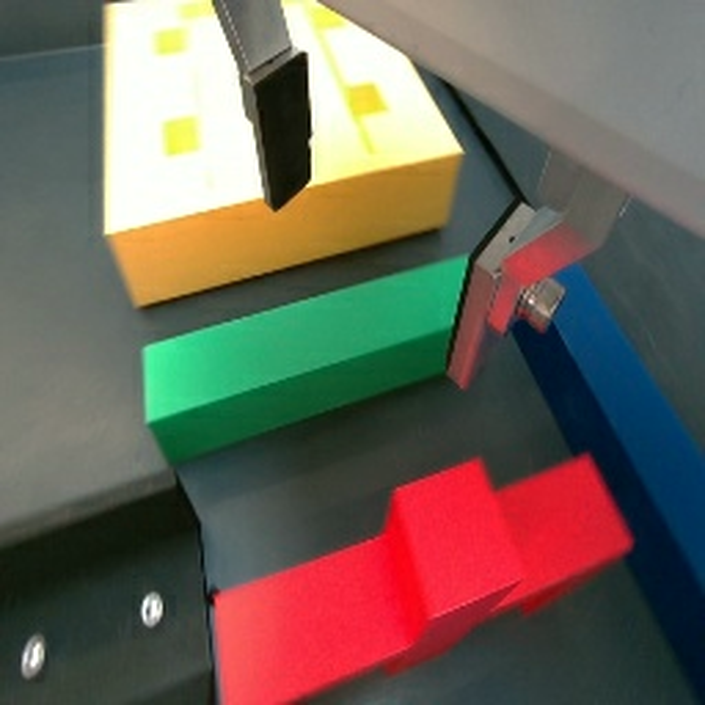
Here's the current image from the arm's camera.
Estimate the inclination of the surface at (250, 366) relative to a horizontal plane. 0 deg
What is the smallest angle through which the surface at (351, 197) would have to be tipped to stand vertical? 1 deg
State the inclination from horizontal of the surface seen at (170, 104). 1 deg
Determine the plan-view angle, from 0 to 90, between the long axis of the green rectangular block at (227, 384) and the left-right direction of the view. 18 deg
